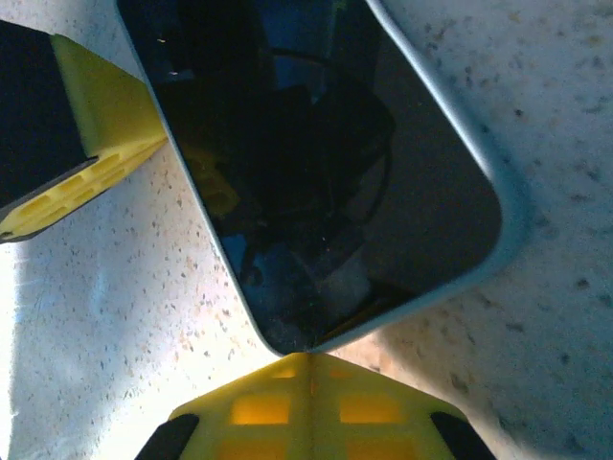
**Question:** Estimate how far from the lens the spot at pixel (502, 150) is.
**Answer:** approximately 72 mm

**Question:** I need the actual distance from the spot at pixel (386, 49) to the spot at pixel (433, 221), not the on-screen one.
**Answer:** approximately 38 mm

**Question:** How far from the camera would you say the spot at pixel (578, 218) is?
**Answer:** approximately 65 mm

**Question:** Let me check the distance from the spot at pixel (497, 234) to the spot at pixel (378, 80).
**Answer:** approximately 39 mm

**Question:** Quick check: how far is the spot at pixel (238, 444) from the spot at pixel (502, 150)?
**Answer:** approximately 70 mm

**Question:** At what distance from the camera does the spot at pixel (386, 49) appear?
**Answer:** approximately 78 mm

